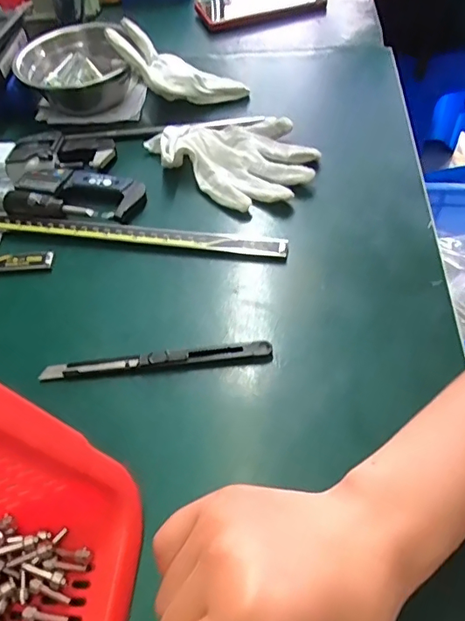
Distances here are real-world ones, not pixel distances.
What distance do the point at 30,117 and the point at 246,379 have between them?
0.371 metres

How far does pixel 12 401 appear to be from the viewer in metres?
0.208

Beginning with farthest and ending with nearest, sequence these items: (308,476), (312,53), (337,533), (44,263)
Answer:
(312,53)
(44,263)
(308,476)
(337,533)

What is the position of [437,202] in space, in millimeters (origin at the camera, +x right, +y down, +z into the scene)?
(315, -166, 762)

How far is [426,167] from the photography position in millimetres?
1576

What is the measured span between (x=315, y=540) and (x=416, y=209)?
0.945ft

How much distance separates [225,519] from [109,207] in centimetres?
29.7

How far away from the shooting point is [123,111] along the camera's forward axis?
0.505 metres

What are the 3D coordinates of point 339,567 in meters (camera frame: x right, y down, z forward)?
(0.039, 0.094, 0.181)

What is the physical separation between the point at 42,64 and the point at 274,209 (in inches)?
11.26

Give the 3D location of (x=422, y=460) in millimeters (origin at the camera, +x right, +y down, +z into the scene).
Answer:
(85, 67, 222)

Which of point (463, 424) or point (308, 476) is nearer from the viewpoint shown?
point (463, 424)

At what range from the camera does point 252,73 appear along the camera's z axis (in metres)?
0.637

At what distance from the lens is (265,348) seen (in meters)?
0.323

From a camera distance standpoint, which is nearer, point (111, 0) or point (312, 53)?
point (312, 53)

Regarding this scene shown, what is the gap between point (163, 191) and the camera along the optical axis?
1.488ft

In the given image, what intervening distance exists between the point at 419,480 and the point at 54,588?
18.0cm

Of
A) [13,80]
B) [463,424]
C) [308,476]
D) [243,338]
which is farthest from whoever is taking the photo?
[13,80]

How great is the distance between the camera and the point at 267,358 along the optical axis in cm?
32.3

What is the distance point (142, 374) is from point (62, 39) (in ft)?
1.209

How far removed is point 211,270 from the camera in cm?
37.7

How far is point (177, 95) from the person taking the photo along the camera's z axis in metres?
0.483

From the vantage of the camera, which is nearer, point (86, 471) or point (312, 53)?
point (86, 471)
